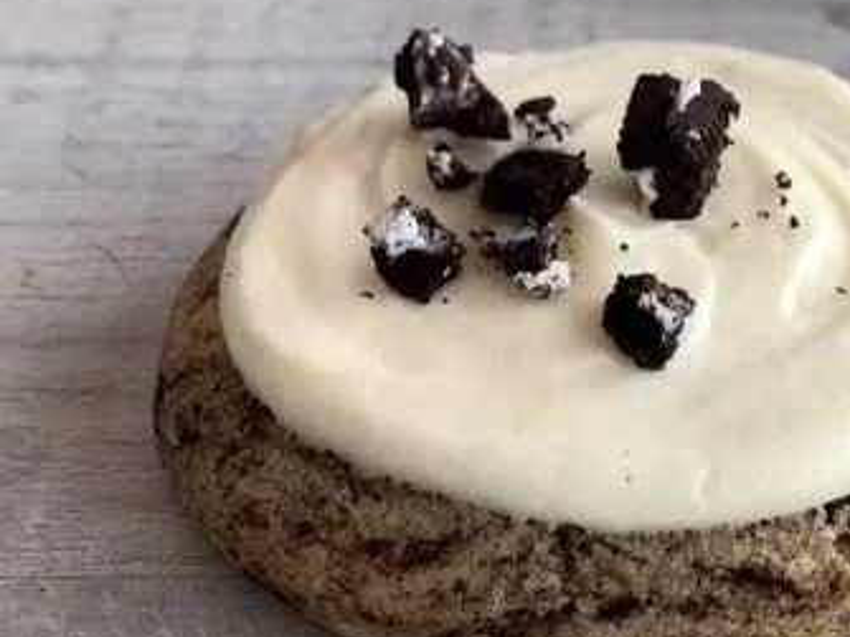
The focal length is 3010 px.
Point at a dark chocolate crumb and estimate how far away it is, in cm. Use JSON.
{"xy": [676, 140], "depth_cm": 31.7}
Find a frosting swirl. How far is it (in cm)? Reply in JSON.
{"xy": [549, 387], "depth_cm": 30.1}
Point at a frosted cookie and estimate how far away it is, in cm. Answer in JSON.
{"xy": [567, 425], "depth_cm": 29.8}
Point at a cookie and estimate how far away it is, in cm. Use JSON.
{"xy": [574, 572], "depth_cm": 29.8}
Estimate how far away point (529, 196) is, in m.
0.317
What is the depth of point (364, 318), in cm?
31.0
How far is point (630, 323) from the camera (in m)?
0.302
